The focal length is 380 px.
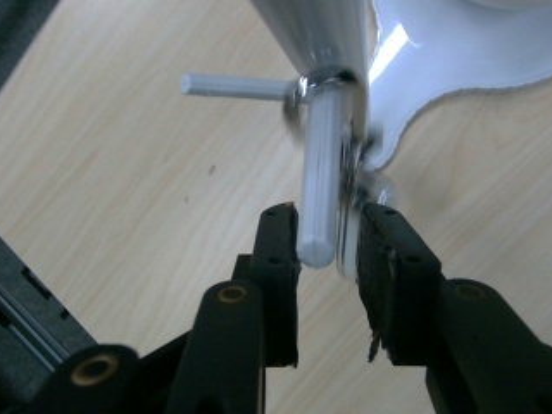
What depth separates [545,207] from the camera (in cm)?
24.5

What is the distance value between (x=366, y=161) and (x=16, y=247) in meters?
0.326

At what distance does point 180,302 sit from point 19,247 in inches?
6.55

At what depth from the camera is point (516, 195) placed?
0.250m

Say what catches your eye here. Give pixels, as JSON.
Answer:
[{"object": "white peg", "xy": [316, 190]}, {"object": "metal ring", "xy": [351, 225]}]

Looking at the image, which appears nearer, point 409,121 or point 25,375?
point 409,121

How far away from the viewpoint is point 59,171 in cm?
34.3

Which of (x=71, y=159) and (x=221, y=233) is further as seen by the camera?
(x=71, y=159)

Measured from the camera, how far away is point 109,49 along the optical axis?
325mm

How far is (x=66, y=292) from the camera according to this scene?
34.7 centimetres

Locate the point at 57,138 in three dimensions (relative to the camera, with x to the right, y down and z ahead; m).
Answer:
(-0.192, -0.060, 0.342)

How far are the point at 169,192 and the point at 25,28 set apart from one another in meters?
1.091

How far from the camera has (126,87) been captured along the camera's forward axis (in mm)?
322

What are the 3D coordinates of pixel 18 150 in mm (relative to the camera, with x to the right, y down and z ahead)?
(-234, -51, 353)

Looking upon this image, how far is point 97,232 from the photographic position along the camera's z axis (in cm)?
33.6

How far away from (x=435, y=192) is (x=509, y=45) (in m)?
0.108

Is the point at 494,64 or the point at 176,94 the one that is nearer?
the point at 494,64

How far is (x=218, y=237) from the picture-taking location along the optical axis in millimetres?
307
